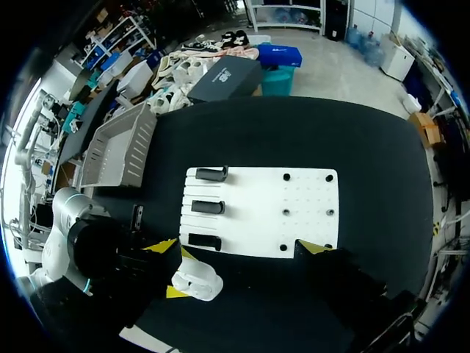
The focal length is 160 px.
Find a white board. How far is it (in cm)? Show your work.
Location: (257, 213)
Edge pixels: (258, 257), (260, 167)
Size in the image = √((260 - 258)² + (257 - 167)²) = 90 px
True size ≈ 16.1 cm
Depth = focal length × true size / size in the image = 160 × 16.1 / 90 = 28.6 cm
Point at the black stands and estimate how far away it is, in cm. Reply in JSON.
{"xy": [207, 207], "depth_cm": 25.9}
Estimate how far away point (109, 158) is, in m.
0.43
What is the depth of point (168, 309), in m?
0.26
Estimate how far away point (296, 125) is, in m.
0.29
